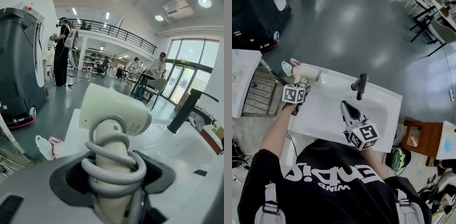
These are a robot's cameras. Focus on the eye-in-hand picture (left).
Question: For this image, is point (70, 142) less than 7.2 cm away from the camera? Format: JSON
Answer: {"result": false}

Question: For this image, is point (166, 111) less than 100 cm away from the camera? Format: JSON
Answer: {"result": false}

Question: For this image, is point (100, 96) less than 12 cm away from the camera? Format: JSON
Answer: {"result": true}

Question: For this image, is point (108, 97) less than 20 cm away from the camera? Format: JSON
Answer: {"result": true}

Question: For this image, is point (135, 90) less than 300 cm away from the camera? Format: JSON
Answer: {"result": true}

Question: For this image, is point (72, 61) less than 63 cm away from the camera? Format: JSON
Answer: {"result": false}

